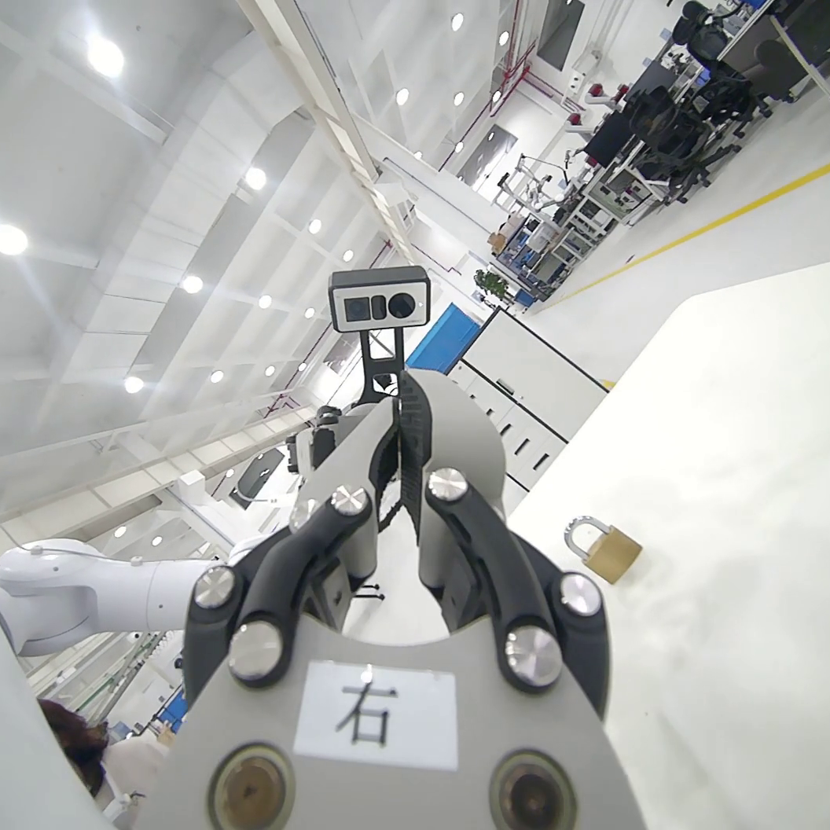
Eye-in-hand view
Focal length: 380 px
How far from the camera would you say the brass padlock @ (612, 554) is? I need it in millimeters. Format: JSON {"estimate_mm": 329}
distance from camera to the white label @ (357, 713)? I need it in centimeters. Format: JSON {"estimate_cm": 5.0}
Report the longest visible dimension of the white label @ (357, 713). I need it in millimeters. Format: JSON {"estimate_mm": 22}
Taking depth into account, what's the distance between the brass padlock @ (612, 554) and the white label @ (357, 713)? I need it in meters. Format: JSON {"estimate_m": 0.361}
